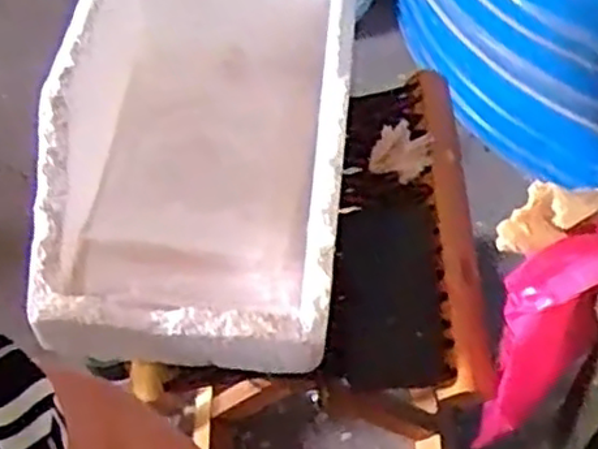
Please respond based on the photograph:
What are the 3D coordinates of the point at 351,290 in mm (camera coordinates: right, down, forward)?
(43, 55, 678)

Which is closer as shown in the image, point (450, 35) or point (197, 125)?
point (197, 125)

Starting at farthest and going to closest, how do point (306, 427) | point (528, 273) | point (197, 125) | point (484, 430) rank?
1. point (306, 427)
2. point (197, 125)
3. point (484, 430)
4. point (528, 273)

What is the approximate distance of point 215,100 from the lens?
0.782 m

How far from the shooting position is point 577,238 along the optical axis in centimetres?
49.6

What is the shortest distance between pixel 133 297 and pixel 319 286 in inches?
5.43

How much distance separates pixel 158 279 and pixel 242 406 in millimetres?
300

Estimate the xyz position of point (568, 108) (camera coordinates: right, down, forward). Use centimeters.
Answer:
(33.3, -14.3, 99.7)

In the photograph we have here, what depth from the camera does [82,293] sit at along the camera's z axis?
1.941 ft

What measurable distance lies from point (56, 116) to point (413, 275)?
307mm

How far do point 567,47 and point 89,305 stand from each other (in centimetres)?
61.7

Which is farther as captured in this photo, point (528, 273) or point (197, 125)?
point (197, 125)

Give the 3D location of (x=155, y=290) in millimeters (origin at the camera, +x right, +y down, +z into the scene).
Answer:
(-108, 50, 615)

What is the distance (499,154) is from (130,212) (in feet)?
1.957

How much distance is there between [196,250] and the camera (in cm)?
65.1

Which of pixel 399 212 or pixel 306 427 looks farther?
pixel 306 427

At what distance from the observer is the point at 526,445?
875 millimetres

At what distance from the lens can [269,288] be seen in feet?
2.049

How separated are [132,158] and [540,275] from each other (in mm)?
377

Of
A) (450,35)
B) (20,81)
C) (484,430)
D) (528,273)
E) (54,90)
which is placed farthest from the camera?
(20,81)

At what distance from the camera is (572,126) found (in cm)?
102.0

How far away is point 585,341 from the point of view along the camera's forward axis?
0.569 metres

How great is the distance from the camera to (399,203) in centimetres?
71.1
